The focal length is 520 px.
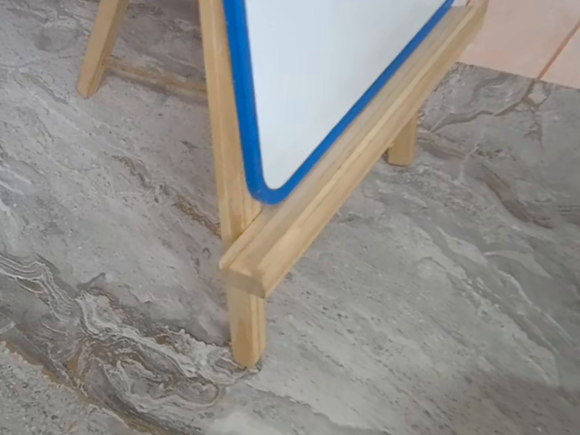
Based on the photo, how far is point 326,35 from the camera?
9.18 inches

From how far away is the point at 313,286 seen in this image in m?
0.315

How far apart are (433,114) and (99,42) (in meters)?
0.239

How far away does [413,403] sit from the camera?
28.9 centimetres

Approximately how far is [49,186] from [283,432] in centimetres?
19.3

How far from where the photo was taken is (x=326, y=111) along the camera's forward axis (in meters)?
0.252

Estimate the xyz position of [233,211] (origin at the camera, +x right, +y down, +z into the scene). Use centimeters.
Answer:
(-2.4, -0.2, 22.3)

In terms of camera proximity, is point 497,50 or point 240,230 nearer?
point 240,230

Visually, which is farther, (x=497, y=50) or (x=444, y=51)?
(x=497, y=50)

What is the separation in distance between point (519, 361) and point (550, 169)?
14.8 cm

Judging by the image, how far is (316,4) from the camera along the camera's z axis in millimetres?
221

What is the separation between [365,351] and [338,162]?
102mm

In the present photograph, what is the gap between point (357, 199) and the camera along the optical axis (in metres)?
0.364

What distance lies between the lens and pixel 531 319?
13.51 inches

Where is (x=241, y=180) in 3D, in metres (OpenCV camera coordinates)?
(-0.020, -0.013, 0.215)

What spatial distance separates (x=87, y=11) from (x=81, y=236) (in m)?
0.210

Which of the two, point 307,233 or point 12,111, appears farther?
point 12,111

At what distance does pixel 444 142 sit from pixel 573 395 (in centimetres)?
17.0

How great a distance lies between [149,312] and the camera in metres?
0.274

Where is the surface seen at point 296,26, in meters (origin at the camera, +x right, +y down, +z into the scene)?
(-0.001, -0.064, 0.212)

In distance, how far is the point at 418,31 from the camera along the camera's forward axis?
320mm

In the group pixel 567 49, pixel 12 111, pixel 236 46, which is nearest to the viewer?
pixel 236 46

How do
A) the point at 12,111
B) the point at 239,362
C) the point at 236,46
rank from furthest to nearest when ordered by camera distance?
1. the point at 12,111
2. the point at 239,362
3. the point at 236,46
